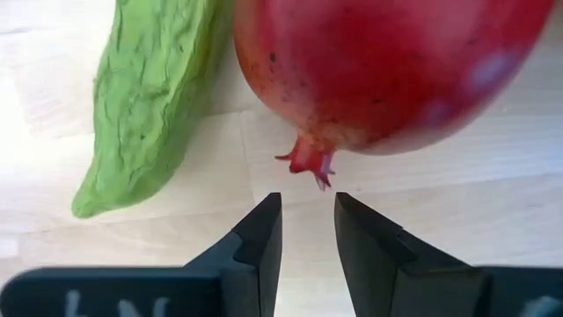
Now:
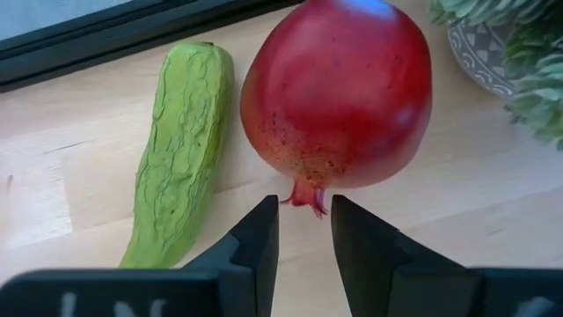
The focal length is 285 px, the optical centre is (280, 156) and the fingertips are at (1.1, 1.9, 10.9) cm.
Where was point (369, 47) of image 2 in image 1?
out of view
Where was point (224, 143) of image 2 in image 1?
[220, 51]
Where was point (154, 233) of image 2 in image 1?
[119, 161]
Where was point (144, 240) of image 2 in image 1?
[107, 168]
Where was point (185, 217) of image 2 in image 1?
[158, 146]
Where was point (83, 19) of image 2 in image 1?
out of view
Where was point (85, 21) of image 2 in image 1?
out of view
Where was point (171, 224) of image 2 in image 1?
[140, 152]
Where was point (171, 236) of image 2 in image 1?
[140, 167]
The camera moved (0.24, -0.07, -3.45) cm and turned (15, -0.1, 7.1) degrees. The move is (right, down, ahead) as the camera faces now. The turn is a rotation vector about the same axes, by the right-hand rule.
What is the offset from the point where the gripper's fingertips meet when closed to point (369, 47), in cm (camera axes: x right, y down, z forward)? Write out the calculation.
In image 1: out of view, so can't triangulate
Depth ≈ 9.4 cm
Right of the camera = (x - centre x) × depth / focal length = (369 - 280) × 9.4 / 285 = 2.9 cm
Down from the camera = (y - centre y) × depth / focal length = (47 - 156) × 9.4 / 285 = -3.6 cm
From the fingertips = (right, down, depth) - fingertips = (2.9, -3.6, 9.4) - (1.1, 1.9, 10.9) = (1.8, -5.5, -1.5) cm
Is that point where the fingertips would close? no
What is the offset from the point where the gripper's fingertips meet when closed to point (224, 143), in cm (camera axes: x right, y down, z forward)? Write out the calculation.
In image 1: (220, 51)
Lens distortion: small
With the camera's turn undone = (220, 51) rotated by (-15, 0.1, -7.1) degrees = (216, 137)
Parallax in x = 216 - 224 = -8 px, too small to triangulate
Depth ≈ 16.1 cm
Right of the camera = (x - centre x) × depth / focal length = (224 - 280) × 16.1 / 285 = -3.2 cm
Down from the camera = (y - centre y) × depth / focal length = (143 - 156) × 16.1 / 285 = -0.7 cm
From the fingertips = (right, down, depth) - fingertips = (-3.2, -0.7, 16.1) - (1.1, 1.9, 10.9) = (-4.3, -2.6, 5.2) cm
Is that point where the fingertips would close? no
